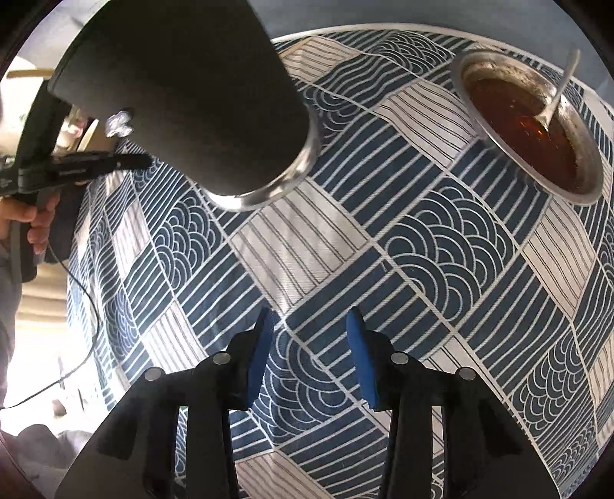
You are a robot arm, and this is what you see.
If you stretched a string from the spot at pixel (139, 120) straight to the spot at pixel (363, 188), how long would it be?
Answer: 13.5 cm
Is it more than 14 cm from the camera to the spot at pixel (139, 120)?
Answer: no
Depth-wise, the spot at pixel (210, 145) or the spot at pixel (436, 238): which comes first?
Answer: the spot at pixel (210, 145)
